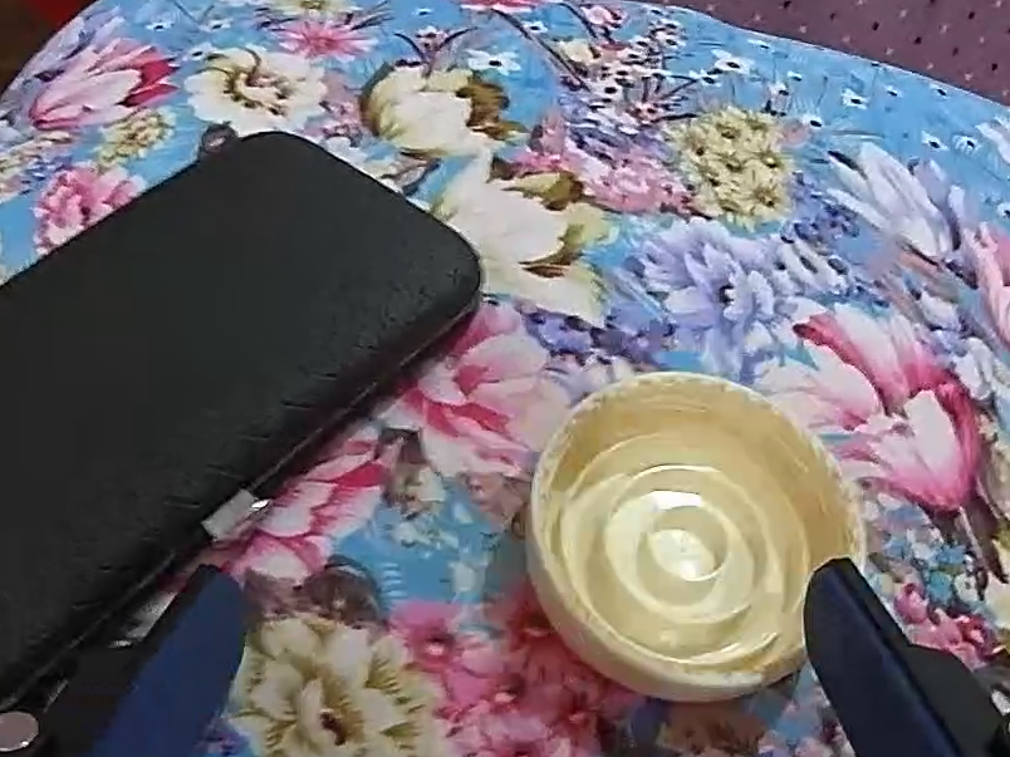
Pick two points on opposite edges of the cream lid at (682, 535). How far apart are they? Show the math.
True size ≈ 5.3 cm
Opposite edges: (612, 679), (754, 392)
Size in the image = √((754 − 612)² + (679 − 392)²) = 320 px
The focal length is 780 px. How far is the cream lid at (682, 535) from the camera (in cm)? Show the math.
Distance from the camera = focal length × true size ÷ size in the image = 780 × 5.3 ÷ 320 = 12.9 cm
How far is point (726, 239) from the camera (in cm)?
19.5
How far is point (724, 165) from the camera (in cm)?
21.5
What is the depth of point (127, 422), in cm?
12.9
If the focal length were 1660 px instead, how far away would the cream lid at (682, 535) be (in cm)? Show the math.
Distance from the camera = focal length × true size ÷ size in the image = 1660 × 5.3 ÷ 320 = 27.5 cm
